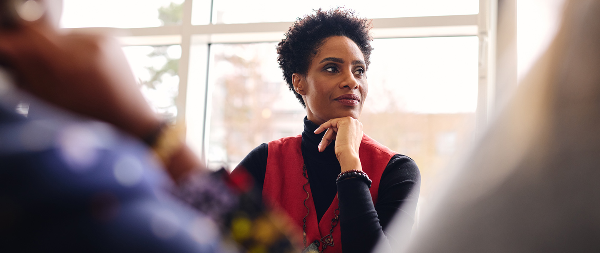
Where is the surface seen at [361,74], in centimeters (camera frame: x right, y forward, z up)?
(21, 114, 18)

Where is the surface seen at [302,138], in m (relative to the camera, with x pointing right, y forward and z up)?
(0.01, 1.14, -0.04)

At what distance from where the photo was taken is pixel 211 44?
2316 millimetres

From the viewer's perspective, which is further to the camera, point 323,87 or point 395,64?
point 395,64

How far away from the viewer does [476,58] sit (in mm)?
1854

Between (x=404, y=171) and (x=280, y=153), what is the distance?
1.30 feet

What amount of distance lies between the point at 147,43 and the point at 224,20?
546mm

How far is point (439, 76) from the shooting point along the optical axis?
6.22ft

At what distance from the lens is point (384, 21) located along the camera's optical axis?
1947 millimetres

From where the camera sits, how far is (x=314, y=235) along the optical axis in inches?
33.7

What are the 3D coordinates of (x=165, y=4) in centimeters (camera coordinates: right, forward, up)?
(-89, 221, 81)

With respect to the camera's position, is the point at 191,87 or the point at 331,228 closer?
the point at 331,228

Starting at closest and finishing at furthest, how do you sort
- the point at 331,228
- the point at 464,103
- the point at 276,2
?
the point at 331,228, the point at 464,103, the point at 276,2

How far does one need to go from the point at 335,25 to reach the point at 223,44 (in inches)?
50.2

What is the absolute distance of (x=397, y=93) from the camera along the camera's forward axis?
1.96 metres

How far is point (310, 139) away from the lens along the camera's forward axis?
1086 millimetres

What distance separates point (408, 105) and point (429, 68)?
24 centimetres

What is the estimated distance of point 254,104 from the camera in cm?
219

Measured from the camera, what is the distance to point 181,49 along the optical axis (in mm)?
2141

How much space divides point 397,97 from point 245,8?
3.80 ft

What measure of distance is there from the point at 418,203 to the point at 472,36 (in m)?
1.27

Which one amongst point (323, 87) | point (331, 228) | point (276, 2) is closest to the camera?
point (331, 228)

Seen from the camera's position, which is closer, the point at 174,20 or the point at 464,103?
the point at 464,103
